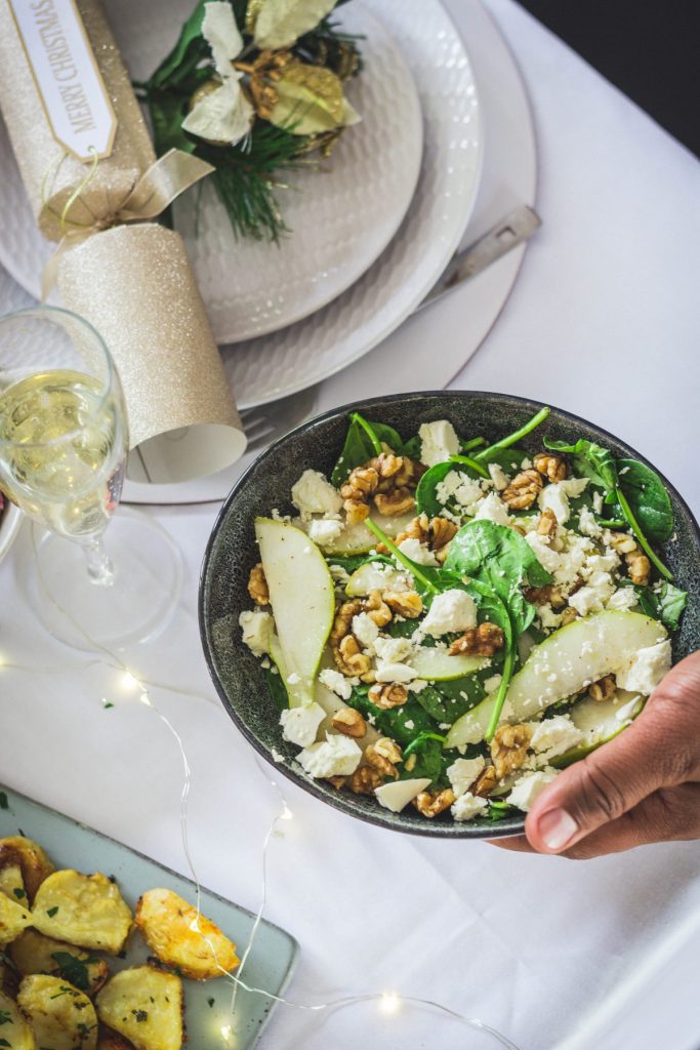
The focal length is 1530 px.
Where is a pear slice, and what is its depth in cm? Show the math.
Position in the image: (565, 669)
Edges: (445, 740), (649, 616)
Size in the image = √((649 − 445)² + (740 − 616)²) = 239 px
Actual size ≈ 9.6 cm
Distance = focal length × actual size ÷ size in the image = 1530 × 9.6 ÷ 239 = 61.5 cm
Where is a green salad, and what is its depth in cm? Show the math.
Position in the image: (463, 613)
Edges: (271, 683), (670, 537)
Size in the image = √((670 − 271)² + (683 − 537)²) = 425 px
Actual size ≈ 17.4 cm
Distance = focal length × actual size ÷ size in the image = 1530 × 17.4 ÷ 425 = 62.6 cm
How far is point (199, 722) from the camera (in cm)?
67.9
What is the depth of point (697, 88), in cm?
87.0
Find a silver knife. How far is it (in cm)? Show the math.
Position in the image: (485, 251)
Edges: (416, 307), (535, 211)
Size in the image = √((535 − 416)² + (307 − 211)²) = 153 px
Actual size ≈ 7.2 cm
Distance = focal length × actual size ÷ size in the image = 1530 × 7.2 ÷ 153 = 72.0 cm
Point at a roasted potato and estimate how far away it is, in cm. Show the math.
Position in the image: (183, 935)
Edges: (138, 900), (227, 971)
Size in the image = √((227 − 138)² + (971 − 900)²) = 114 px
Actual size ≈ 4.7 cm
Distance = focal length × actual size ÷ size in the image = 1530 × 4.7 ÷ 114 = 63.1 cm
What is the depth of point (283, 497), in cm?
65.5
